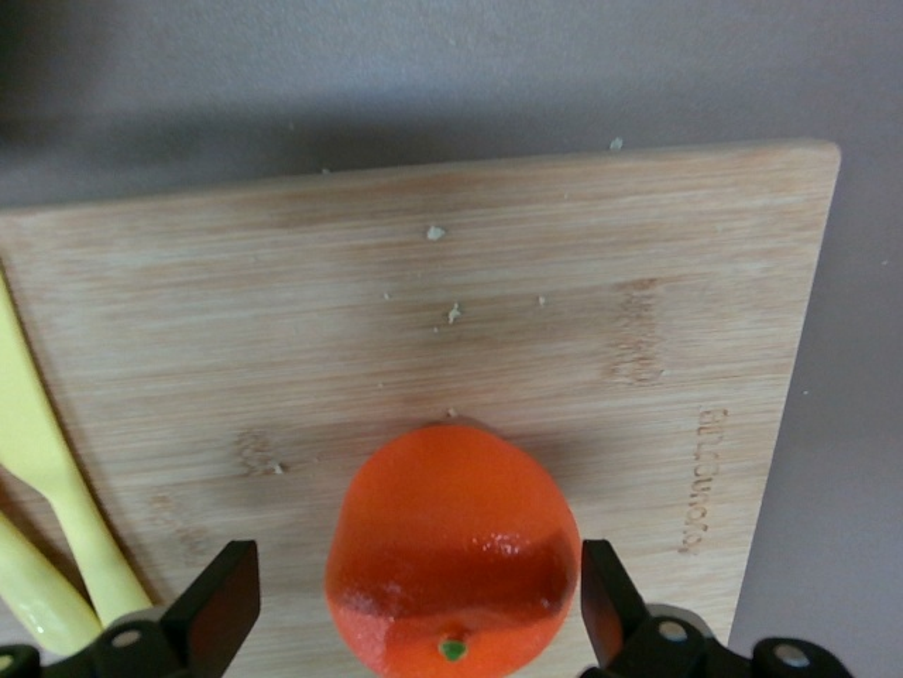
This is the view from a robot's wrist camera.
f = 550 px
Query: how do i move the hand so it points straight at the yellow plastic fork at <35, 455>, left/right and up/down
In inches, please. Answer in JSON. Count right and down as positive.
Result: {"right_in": -4.6, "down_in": -1.1}
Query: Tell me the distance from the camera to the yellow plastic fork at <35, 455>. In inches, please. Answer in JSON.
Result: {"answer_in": 6.5}
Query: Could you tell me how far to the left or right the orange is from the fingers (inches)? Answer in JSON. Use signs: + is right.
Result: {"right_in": 0.4}
